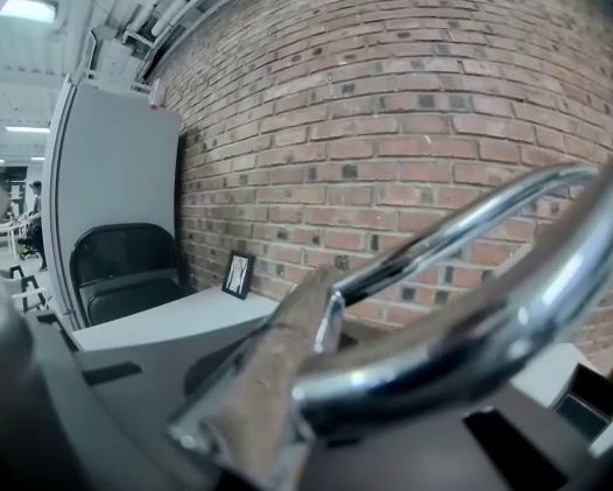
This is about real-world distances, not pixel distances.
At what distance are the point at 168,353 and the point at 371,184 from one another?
2.072 ft

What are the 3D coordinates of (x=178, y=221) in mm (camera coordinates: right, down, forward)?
(-676, -118, 794)

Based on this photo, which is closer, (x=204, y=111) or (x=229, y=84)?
(x=229, y=84)

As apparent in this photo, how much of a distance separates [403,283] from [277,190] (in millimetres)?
427

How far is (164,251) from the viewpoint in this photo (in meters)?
0.62

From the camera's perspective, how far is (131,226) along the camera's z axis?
0.48 meters

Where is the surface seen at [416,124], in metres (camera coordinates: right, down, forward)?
(0.264, -0.276, 0.322)

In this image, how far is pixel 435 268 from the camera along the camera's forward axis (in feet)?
1.20

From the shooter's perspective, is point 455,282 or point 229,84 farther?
point 229,84

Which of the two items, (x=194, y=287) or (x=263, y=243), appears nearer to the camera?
(x=263, y=243)

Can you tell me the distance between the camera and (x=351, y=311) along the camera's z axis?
471mm

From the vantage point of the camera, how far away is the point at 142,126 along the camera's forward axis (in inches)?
17.50

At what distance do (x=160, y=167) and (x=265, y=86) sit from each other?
1.807 ft

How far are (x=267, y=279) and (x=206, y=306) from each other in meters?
0.21

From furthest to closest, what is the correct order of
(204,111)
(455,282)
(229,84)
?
(204,111)
(229,84)
(455,282)

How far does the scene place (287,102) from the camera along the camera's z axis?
1.447ft

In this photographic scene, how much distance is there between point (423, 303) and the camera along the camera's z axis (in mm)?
388

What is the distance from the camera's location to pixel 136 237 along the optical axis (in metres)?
0.51

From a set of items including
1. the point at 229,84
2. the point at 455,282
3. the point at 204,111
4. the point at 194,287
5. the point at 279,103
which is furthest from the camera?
the point at 194,287

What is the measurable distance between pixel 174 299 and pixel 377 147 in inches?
37.58

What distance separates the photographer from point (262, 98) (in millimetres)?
473

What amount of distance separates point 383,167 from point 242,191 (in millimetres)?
449

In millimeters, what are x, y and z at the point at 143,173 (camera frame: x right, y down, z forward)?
(-659, -280, 511)
